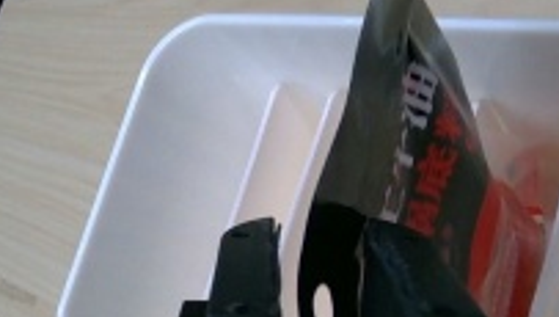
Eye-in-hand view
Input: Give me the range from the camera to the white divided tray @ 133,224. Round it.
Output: 22 centimeters
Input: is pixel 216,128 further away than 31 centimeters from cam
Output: no
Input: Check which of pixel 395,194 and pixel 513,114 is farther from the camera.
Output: pixel 513,114
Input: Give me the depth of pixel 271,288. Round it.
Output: 8 centimeters
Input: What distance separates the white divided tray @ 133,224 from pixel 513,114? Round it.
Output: 14 centimeters
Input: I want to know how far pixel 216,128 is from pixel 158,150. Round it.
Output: 3 centimeters
